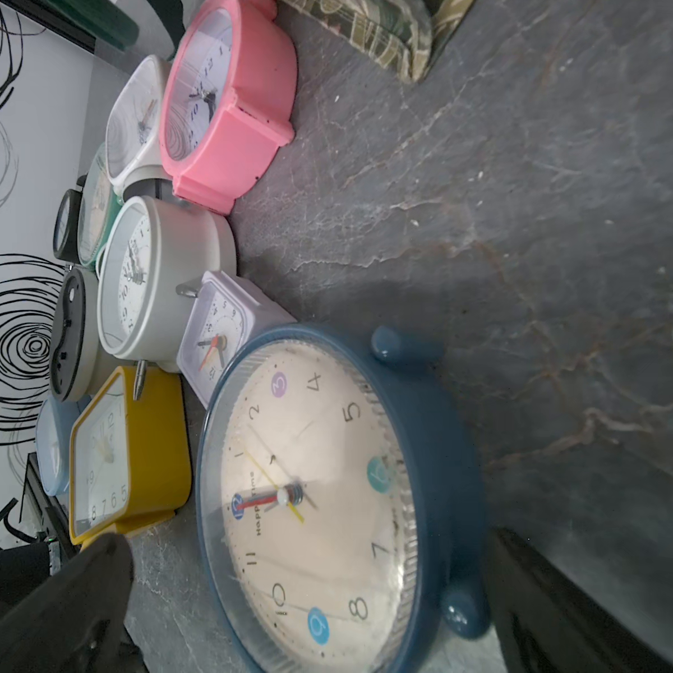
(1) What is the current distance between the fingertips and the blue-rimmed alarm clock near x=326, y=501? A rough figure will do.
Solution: 4 centimetres.
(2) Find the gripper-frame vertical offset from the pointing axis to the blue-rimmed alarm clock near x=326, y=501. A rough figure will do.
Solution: Down by 2 centimetres.
